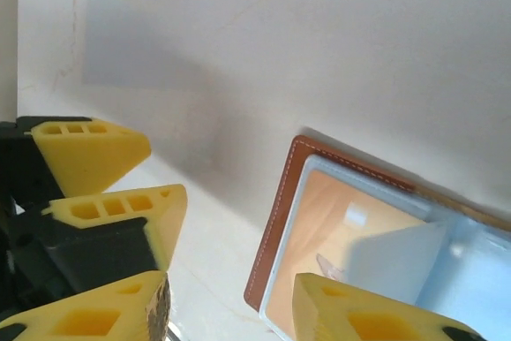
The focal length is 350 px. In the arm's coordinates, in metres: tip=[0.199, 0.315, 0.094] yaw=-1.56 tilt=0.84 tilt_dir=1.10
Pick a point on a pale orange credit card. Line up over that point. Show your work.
Pale orange credit card: pixel (317, 230)
Where the gripper would land: (352, 230)
Error right in the image ~ -0.017 m
Error up in the image ~ -0.004 m
Image right, in the arm's axes = (cos(yaw), sin(yaw)) = (cos(-1.56), sin(-1.56)) = (0.011, -1.000)
Image up, in the arm's axes = (-sin(yaw), cos(yaw)) = (1.000, 0.011)
Move = error right * image right + error up * image up = -0.017 * (0.011, -1.000) + (-0.004) * (1.000, 0.011) = (-0.004, 0.017) m
Goal = tip + move = (0.199, 0.315) + (-0.004, 0.017) = (0.195, 0.332) m
Length of the move = sqrt((-0.004)**2 + 0.017**2) = 0.017 m
Lined up to begin with (within 0.02 m)? 0.017 < 0.02, so yes
